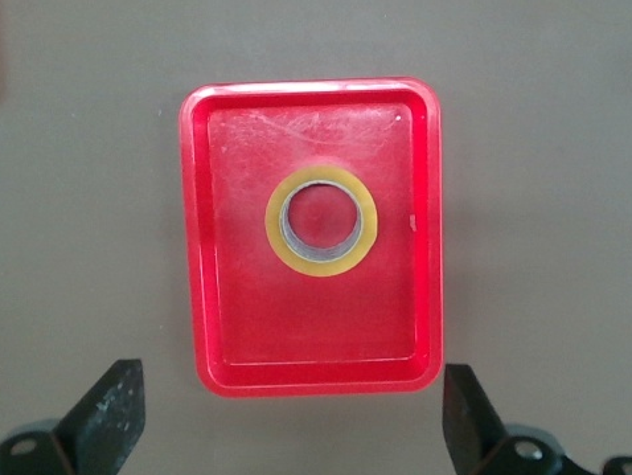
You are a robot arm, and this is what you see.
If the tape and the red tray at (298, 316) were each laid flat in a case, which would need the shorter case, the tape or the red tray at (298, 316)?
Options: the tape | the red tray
the tape
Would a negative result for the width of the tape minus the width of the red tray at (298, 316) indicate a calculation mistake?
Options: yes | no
no
